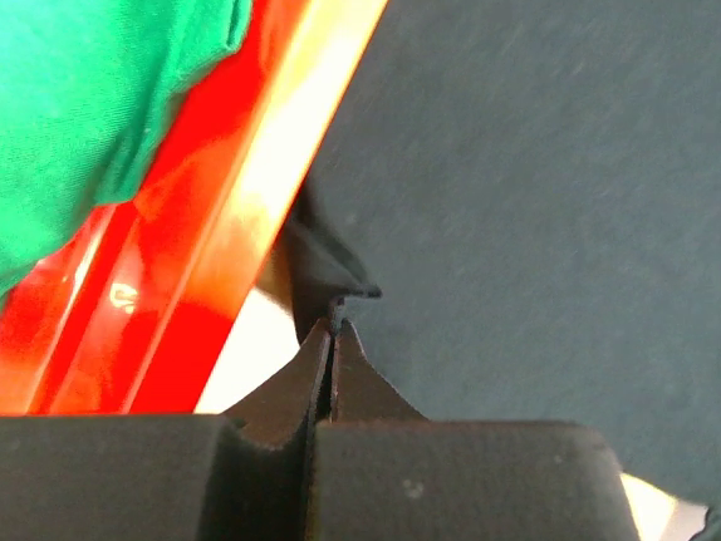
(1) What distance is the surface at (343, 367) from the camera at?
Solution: 10.5 cm.
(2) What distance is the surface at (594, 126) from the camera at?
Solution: 21.7 cm.
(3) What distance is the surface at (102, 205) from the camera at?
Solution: 14.3 cm.
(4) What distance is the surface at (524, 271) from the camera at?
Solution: 22.2 cm.
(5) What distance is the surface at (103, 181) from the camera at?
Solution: 13.8 cm.
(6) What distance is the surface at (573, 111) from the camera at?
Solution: 21.2 cm.
